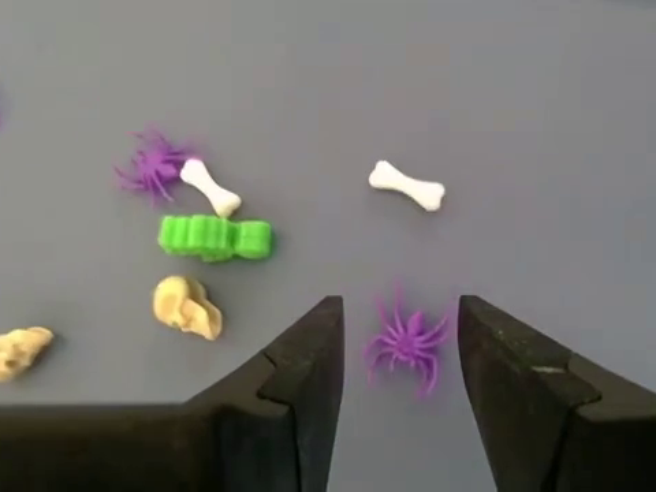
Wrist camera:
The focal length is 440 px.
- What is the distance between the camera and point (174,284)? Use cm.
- roughly 14.2 cm
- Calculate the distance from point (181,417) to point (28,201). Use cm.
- roughly 17.4 cm
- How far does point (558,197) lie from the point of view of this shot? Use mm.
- roughly 134 mm
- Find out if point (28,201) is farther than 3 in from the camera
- yes
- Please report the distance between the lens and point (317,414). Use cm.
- roughly 7.1 cm
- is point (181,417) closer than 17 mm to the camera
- no
